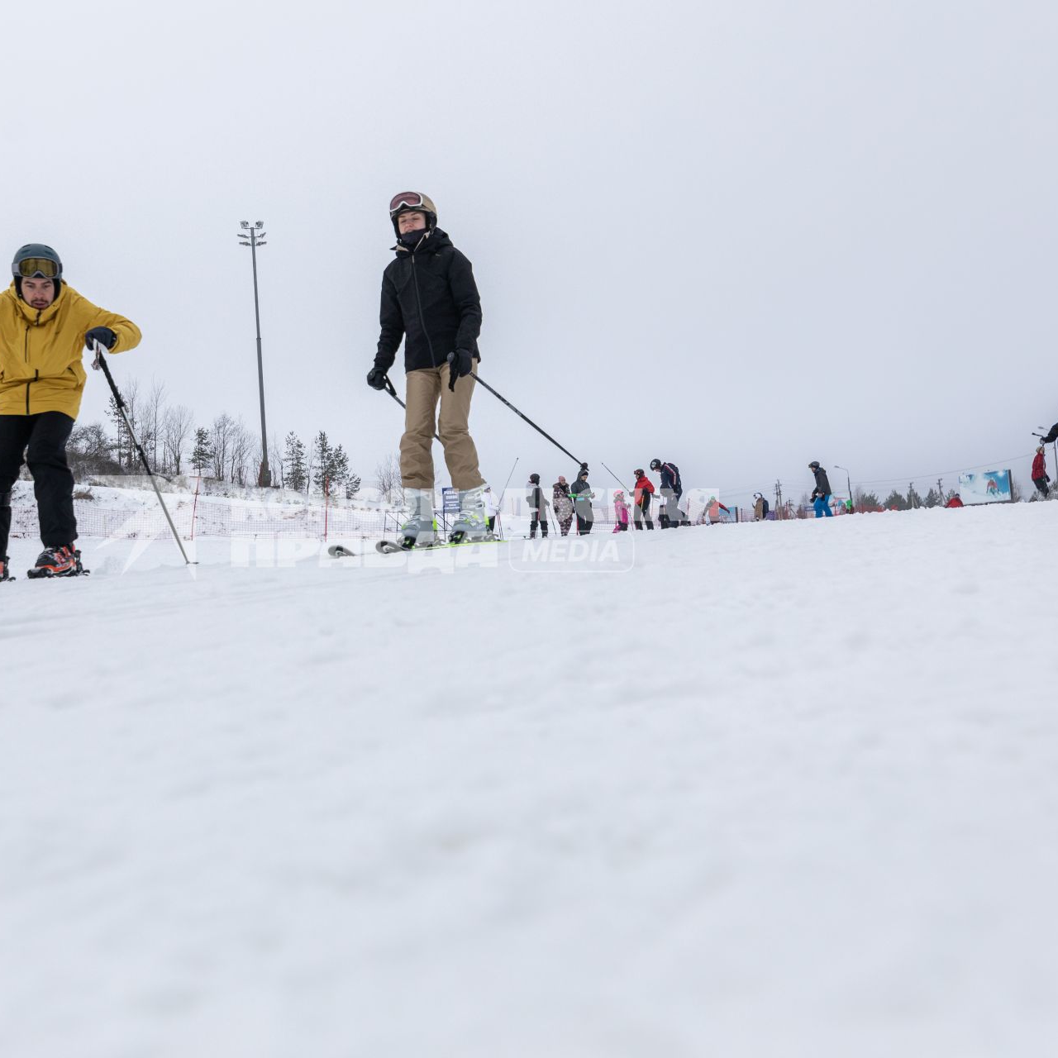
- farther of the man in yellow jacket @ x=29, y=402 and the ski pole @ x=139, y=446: the ski pole
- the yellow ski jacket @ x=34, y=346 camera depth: 4.26 m
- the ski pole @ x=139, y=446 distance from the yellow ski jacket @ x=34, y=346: 0.85 m
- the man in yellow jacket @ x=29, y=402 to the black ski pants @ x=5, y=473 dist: 0.37 m
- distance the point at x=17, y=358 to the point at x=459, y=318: 2.37 m
